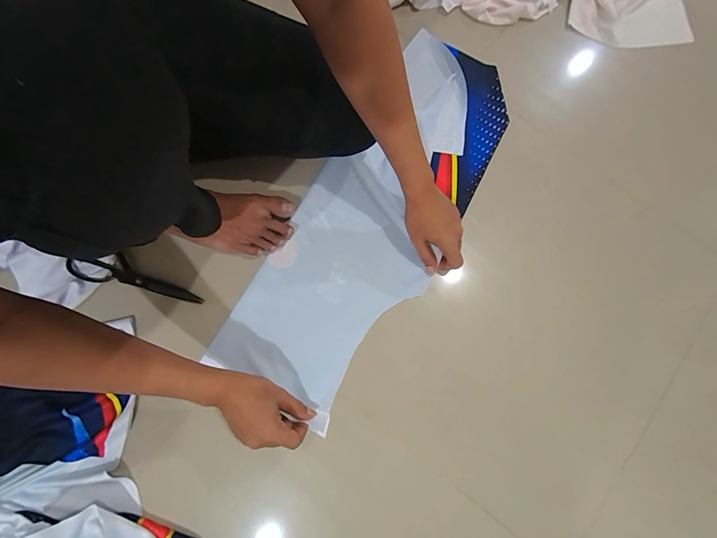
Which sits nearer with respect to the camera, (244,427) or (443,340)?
(244,427)

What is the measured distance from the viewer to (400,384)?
1.809 feet

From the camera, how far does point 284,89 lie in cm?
44.8

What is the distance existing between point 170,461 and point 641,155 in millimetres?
1054

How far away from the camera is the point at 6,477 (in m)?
0.467

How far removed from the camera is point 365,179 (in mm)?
591

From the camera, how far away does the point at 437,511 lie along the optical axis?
52.0 centimetres

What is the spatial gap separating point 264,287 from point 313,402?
199 mm

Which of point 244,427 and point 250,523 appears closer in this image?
point 244,427

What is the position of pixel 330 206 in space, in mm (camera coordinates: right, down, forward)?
(-50, -111, 581)

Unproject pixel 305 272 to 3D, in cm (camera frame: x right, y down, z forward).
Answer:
(-9.0, 0.6, 55.8)

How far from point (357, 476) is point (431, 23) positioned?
84.7 cm

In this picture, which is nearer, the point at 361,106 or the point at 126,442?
the point at 361,106

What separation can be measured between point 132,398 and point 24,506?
196mm

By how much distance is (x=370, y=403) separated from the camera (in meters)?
0.548

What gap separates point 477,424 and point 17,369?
0.578 meters

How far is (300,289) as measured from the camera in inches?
21.77

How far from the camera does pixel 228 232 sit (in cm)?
52.6

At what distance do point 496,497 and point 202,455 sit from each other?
0.454 meters

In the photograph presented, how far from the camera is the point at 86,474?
469 millimetres

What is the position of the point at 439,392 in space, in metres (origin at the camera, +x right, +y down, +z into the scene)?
(0.134, 0.202, 0.541)
